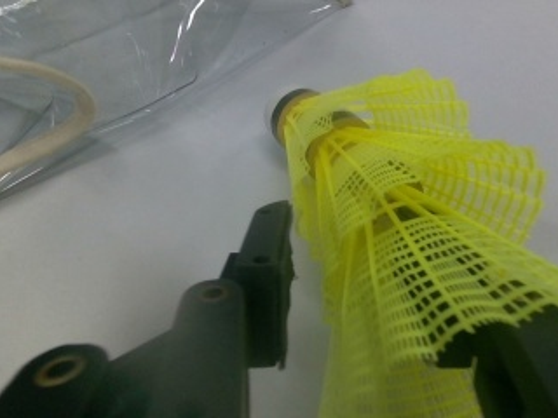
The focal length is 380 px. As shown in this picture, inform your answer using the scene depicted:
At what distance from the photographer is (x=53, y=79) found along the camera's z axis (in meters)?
0.153

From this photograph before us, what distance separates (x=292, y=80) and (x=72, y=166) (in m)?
0.115

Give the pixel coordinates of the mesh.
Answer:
(410,253)

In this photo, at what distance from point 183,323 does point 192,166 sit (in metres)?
0.118

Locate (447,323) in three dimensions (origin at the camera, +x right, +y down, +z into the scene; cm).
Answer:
(2.8, 1.9, 6.1)

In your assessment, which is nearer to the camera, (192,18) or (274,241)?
(274,241)

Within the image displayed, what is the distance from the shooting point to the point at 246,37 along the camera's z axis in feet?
0.776

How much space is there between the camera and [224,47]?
0.231 meters

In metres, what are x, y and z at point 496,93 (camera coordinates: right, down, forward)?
(0.107, -0.057, 0.178)

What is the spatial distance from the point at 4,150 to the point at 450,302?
0.667 feet

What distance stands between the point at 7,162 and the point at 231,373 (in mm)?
165

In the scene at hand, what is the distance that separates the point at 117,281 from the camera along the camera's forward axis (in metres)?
0.138

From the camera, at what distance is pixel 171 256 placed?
14.2 cm

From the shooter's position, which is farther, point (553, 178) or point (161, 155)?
point (161, 155)

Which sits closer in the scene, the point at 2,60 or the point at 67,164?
the point at 2,60

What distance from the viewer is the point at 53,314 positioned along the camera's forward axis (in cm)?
13.3

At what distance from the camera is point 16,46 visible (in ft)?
0.853

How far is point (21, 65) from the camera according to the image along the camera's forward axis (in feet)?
0.462
